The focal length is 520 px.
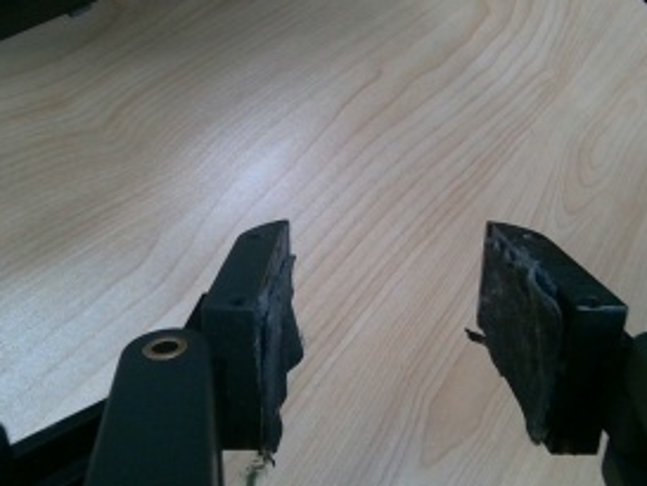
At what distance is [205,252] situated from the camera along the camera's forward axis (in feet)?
0.636

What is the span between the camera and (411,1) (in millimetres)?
317

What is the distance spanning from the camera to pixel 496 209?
10.52 inches

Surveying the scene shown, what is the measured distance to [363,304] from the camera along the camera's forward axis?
21.1cm

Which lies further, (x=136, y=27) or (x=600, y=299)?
(x=136, y=27)

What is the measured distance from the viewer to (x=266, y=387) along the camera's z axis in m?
0.079

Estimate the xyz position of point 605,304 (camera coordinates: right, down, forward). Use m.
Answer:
(0.040, 0.009, 0.072)

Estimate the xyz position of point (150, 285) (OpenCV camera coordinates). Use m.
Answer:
(-0.060, 0.015, 0.181)

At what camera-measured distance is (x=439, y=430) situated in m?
0.201

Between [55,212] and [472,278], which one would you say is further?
[472,278]

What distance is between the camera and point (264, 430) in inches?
3.14

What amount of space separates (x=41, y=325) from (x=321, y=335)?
0.312 ft

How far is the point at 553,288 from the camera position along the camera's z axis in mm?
78

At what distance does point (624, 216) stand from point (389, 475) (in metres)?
0.228

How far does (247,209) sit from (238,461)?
9.4cm

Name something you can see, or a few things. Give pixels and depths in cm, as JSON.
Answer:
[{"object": "wooden table", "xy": [129, 150], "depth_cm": 20.0}]

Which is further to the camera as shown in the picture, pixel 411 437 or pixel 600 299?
pixel 411 437

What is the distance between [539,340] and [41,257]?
0.512ft
